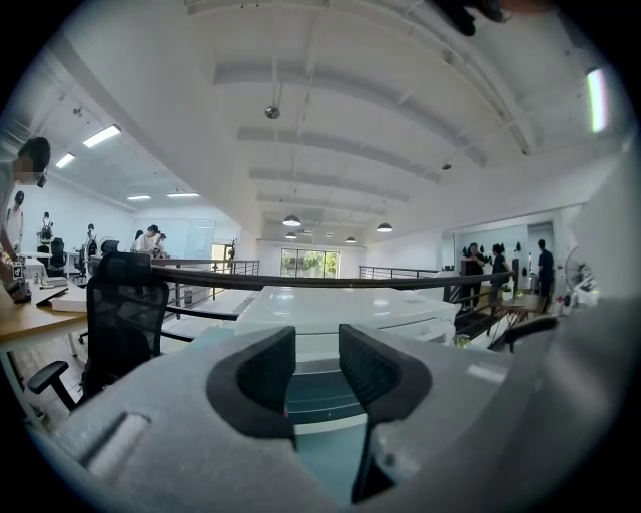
depth diff the surface at [338, 123] - the oven seen at [341, 311] = 7 feet
depth diff the surface at [386, 178] - the surface at [373, 160] = 2 feet
depth diff the surface at [351, 261] - the surface at [329, 140] = 11 feet
farther object (the surface at [417, 145] | the surface at [348, 180]) = The surface at [348, 180]
3D dist the surface at [348, 180] to the oven seen at [341, 311] = 15 feet
